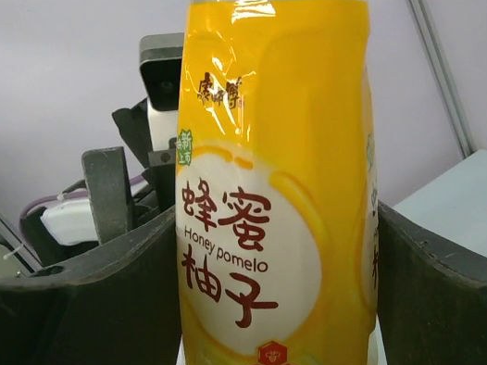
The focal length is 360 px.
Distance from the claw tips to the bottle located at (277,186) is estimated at 6 centimetres.
